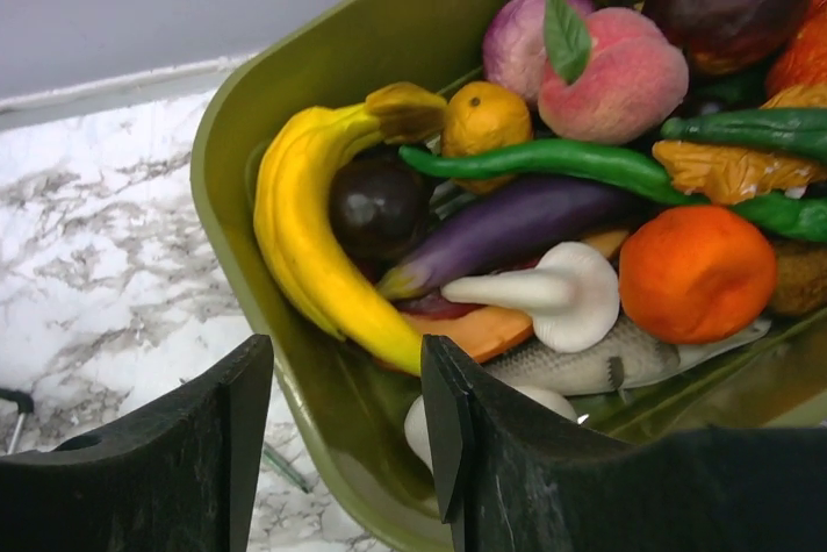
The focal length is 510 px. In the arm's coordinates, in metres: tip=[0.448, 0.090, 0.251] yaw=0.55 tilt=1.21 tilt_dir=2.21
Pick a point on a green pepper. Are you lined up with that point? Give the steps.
Green pepper: pixel (820, 220)
Where the gripper would land if lowered straight down: (415, 398)
Offset right in the image ≈ 0.215 m
Offset up in the image ≈ 0.078 m
Image right, in the arm's axes = (cos(yaw), sin(yaw)) = (cos(0.55), sin(0.55)) = (0.853, 0.523)
Image up, in the arm's axes = (-sin(yaw), cos(yaw)) = (-0.523, 0.853)
Move = offset right · image right + offset up · image up = 0.215 · (0.853, 0.523) + 0.078 · (-0.523, 0.853) = (0.143, 0.179) m
Goal = tip + move = (0.448, 0.090) + (0.143, 0.179) = (0.591, 0.269) m
Length of the move = √(0.143² + 0.179²) = 0.229 m
Lined up (within 0.02 m)? 0.229 ≥ 0.02, so no
